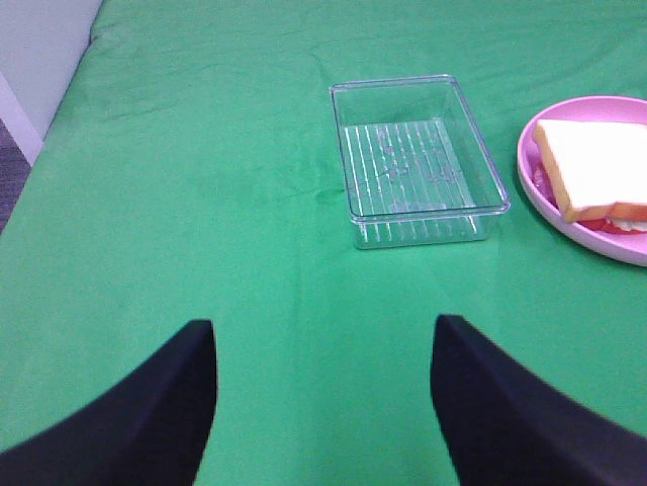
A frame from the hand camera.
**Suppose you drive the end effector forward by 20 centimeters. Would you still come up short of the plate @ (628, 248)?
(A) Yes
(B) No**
A

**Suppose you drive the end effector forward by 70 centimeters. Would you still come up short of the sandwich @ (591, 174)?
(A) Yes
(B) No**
B

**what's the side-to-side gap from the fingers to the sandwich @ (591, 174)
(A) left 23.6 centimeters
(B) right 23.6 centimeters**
B

